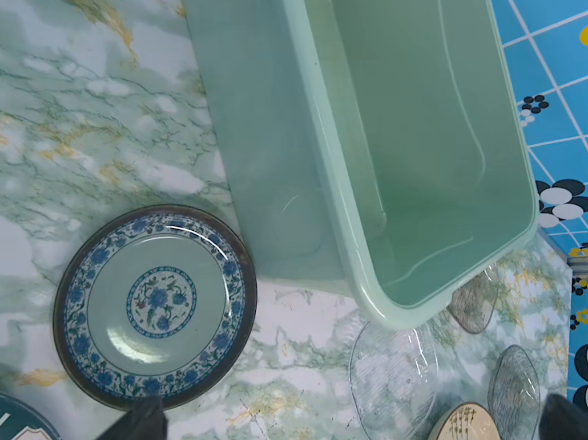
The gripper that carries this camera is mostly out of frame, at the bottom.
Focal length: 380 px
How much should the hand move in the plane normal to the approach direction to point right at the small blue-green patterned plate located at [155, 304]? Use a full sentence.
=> Move the gripper 0.159 meters to the left and 0.130 meters down.
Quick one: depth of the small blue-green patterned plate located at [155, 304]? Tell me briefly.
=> Close to 0.321 meters.
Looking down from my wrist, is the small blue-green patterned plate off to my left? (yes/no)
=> yes
